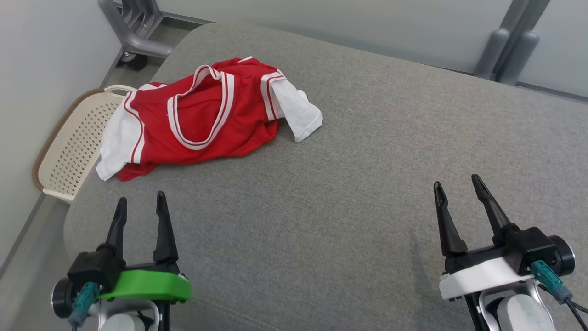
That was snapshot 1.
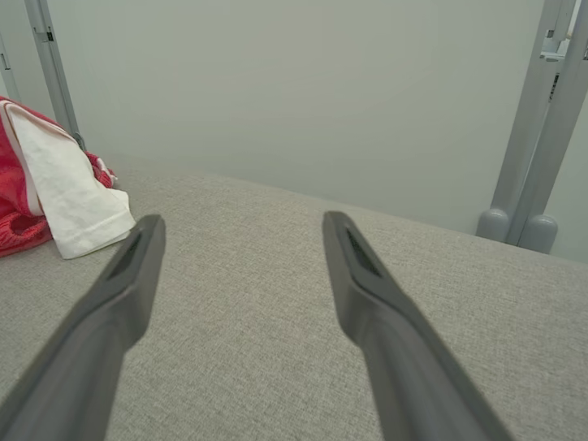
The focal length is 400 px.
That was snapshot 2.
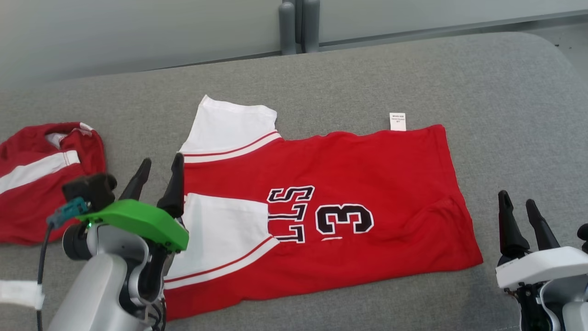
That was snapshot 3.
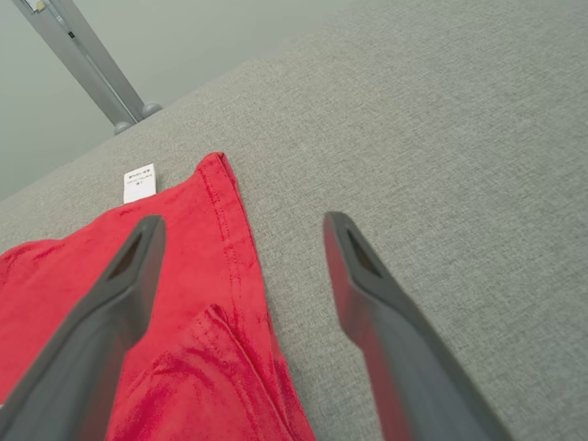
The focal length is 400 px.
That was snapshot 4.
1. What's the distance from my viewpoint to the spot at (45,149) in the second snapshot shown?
291 mm
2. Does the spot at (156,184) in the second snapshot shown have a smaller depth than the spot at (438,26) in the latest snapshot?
No
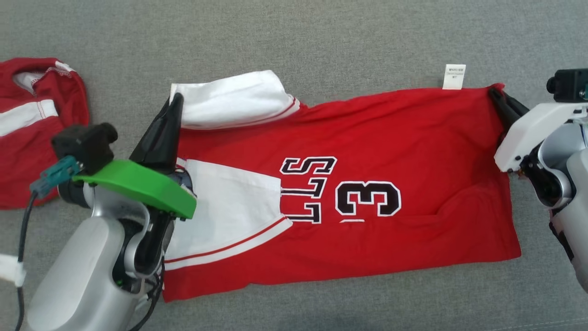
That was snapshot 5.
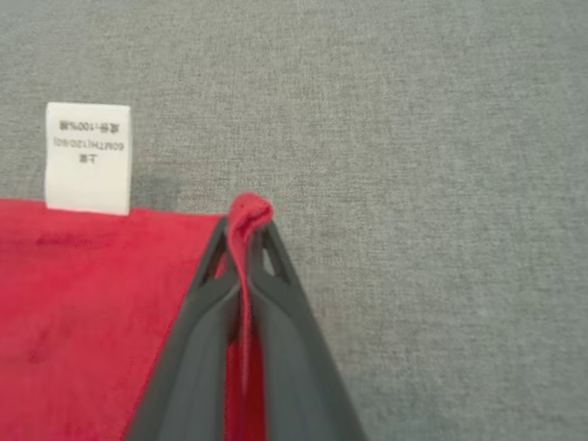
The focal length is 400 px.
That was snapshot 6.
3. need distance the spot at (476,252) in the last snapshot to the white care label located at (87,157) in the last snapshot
128 mm
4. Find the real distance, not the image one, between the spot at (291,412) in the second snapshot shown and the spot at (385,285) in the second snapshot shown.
151 mm
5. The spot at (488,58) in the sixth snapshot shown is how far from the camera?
169 mm
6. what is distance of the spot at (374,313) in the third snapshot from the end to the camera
81 mm
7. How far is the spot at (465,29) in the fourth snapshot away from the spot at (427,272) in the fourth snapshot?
218 mm
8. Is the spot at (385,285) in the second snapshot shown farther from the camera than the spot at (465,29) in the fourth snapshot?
No
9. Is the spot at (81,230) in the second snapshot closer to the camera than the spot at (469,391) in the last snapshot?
No
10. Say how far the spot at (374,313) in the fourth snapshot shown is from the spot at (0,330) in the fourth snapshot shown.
270 mm
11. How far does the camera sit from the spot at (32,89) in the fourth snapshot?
571 mm
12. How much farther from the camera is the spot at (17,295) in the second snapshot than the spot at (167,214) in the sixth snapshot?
134 mm
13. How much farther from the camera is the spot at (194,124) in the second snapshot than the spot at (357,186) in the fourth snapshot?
490 mm
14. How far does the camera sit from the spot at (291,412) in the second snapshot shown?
212 mm
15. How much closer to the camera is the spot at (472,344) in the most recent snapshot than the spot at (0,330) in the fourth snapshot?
117 mm
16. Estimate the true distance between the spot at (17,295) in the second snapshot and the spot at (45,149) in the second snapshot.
115 mm
